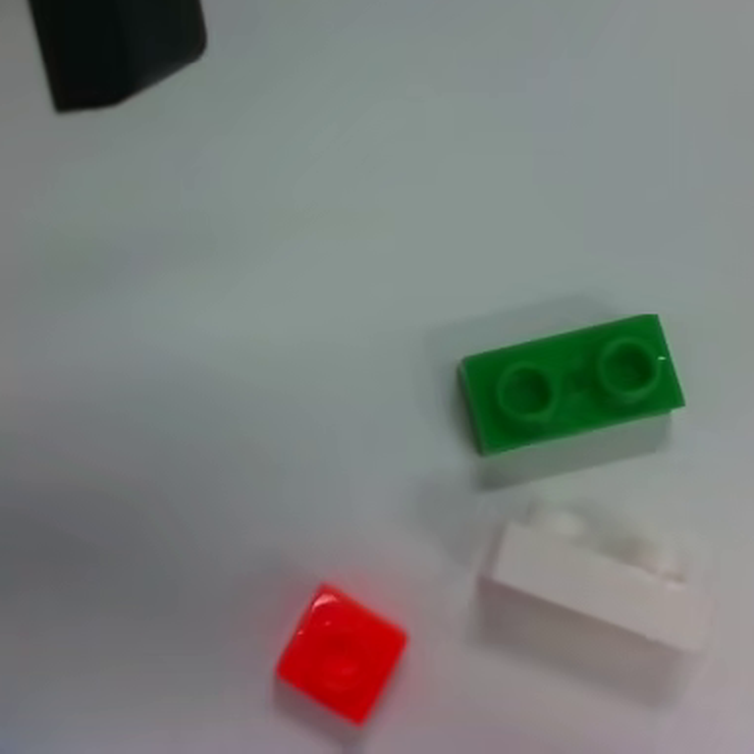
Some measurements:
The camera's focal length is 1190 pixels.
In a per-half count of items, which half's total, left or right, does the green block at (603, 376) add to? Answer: Right
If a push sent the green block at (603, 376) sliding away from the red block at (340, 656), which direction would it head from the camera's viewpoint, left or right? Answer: Right
